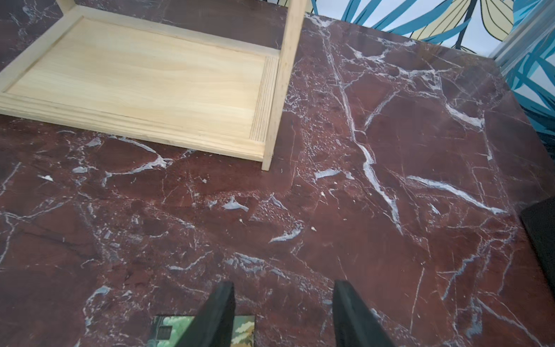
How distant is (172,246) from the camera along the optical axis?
224 millimetres

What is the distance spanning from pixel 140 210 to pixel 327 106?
0.260 meters

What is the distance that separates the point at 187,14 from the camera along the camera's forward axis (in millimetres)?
393

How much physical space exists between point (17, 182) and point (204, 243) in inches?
7.24

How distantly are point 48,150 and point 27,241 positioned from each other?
89mm

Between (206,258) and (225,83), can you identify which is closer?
(206,258)

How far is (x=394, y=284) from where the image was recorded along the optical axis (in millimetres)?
237

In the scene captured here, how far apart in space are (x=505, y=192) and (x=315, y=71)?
307mm

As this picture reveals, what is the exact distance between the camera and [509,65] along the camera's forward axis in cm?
49.9

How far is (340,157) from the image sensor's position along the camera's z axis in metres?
0.299

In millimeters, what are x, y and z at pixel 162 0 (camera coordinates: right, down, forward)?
(-201, -283, 401)

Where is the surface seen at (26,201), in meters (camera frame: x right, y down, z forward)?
(-0.229, 0.023, 0.223)

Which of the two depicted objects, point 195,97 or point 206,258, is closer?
point 206,258

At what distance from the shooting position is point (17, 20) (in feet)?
1.071

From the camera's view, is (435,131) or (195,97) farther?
(435,131)

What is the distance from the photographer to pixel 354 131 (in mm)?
324

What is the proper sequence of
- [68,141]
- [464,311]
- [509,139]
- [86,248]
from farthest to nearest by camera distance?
[509,139] > [68,141] > [464,311] > [86,248]

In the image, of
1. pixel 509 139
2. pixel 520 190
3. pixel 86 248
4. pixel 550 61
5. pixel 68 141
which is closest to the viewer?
pixel 86 248

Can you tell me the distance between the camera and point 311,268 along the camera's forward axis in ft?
0.763

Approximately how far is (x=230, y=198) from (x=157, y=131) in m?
0.100

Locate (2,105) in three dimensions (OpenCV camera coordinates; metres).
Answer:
(-0.272, -0.063, 0.237)

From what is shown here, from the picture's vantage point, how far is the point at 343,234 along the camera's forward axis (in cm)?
25.3

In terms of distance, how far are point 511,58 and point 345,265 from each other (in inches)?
23.45
